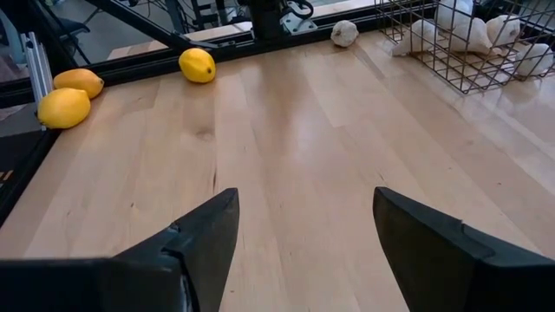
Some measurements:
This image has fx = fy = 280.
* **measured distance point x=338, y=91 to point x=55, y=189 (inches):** 14.5
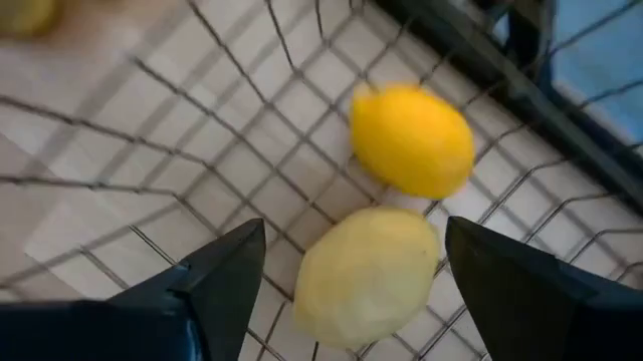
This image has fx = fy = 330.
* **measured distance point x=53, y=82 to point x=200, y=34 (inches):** 3.5
